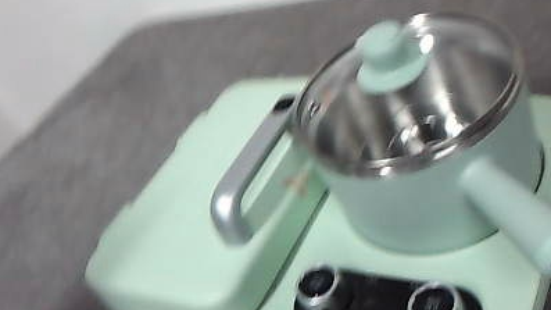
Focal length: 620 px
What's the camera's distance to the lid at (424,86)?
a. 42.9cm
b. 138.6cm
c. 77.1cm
a.
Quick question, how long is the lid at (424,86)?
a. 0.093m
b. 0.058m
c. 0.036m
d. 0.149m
d.
